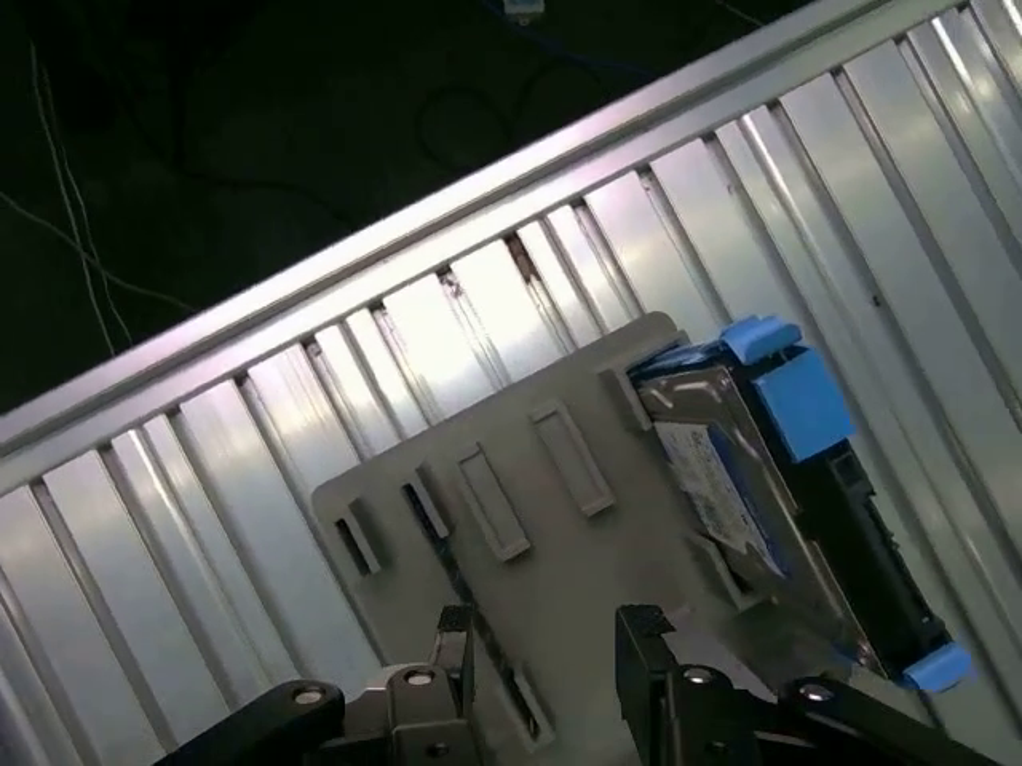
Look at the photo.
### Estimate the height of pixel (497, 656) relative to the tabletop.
~1.8 centimetres

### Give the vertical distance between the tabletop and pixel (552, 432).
~1.5 centimetres

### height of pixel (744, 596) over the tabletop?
~4.4 centimetres

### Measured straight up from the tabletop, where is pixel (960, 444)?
~0.0 centimetres

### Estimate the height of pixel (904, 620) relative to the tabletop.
~15.4 centimetres

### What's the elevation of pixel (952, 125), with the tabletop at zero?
~0.0 centimetres

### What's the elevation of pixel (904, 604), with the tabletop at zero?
~15.4 centimetres

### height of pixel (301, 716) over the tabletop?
~22.8 centimetres

